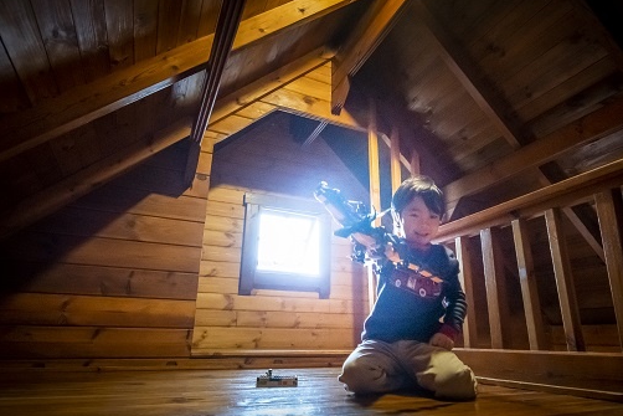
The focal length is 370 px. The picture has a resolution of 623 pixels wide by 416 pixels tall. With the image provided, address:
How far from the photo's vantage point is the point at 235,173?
3552 millimetres

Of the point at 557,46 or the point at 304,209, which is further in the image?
the point at 304,209

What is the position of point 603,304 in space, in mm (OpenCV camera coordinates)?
(2587, 857, 3095)

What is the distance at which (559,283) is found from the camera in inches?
54.0

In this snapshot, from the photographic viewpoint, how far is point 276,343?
3190 mm

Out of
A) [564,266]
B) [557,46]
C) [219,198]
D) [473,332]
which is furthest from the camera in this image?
[219,198]

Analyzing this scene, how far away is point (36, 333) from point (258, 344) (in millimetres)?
1495

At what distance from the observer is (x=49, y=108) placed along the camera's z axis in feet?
5.06

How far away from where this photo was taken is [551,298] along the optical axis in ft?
11.2

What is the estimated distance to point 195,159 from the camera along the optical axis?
2.59 metres

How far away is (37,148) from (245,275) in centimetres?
176

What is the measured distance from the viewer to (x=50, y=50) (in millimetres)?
1415

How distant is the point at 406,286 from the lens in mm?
1394

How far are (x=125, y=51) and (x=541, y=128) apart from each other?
263 cm

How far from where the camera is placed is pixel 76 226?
2.54 meters

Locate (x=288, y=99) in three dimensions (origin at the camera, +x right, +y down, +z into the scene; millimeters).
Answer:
(-179, -874, 3099)

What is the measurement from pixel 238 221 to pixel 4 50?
7.30 feet

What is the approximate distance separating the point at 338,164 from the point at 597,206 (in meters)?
2.90

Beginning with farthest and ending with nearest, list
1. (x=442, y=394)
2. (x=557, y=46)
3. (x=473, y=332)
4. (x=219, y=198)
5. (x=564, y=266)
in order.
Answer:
(x=219, y=198), (x=557, y=46), (x=473, y=332), (x=564, y=266), (x=442, y=394)

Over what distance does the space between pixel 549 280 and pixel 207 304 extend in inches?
121

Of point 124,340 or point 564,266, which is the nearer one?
point 564,266

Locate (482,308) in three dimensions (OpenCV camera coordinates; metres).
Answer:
(1.66, 0.98, 3.49)
